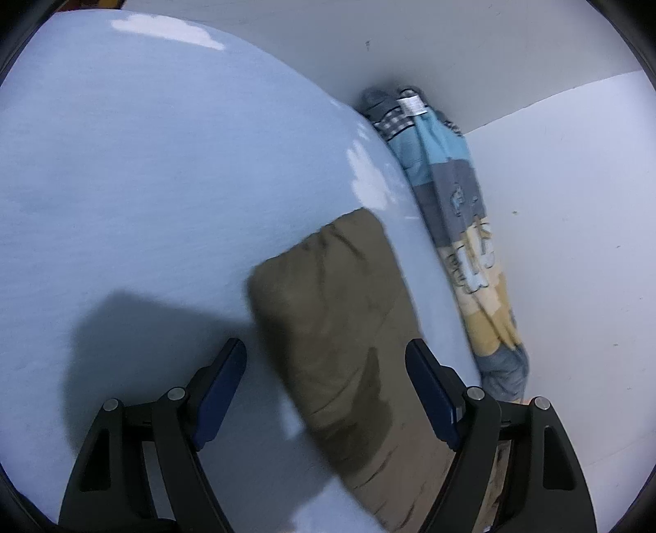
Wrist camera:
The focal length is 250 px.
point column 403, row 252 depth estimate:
315 mm
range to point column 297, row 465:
104 mm
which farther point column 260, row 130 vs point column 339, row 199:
point column 339, row 199
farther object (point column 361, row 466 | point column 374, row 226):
point column 374, row 226
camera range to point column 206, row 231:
112 mm
